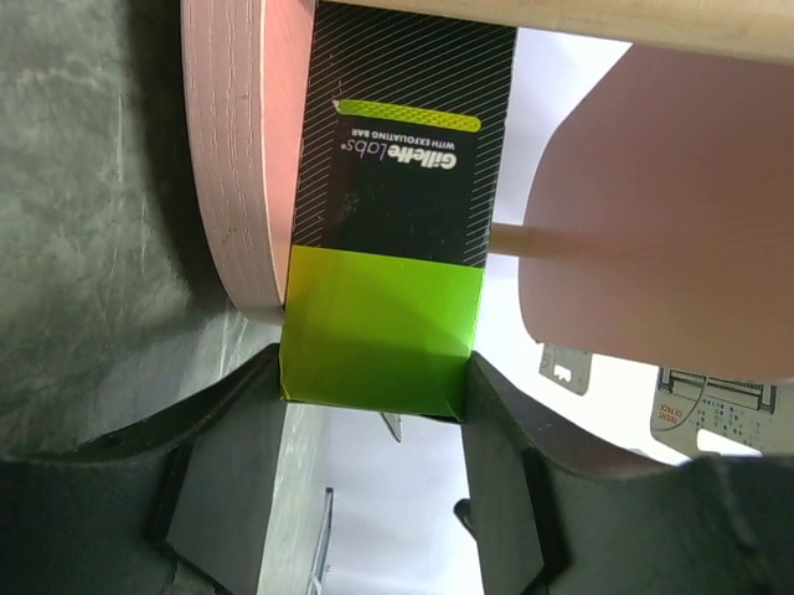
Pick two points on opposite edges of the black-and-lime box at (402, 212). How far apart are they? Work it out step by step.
Physical size ≈ 5.3 cm
Edge pixels: (297, 200), (490, 223)
Size in pixels = √((490 - 297)² + (223 - 200)²) = 194 px
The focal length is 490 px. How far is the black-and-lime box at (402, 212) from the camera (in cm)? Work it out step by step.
Depth = focal length × physical size / size in pixels = 490 × 5.3 / 194 = 13.4 cm
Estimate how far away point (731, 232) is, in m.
0.184
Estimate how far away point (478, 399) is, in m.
0.116
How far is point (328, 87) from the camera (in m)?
0.127
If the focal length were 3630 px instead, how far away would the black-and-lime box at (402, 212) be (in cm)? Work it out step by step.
Depth = focal length × physical size / size in pixels = 3630 × 5.3 / 194 = 99.2 cm
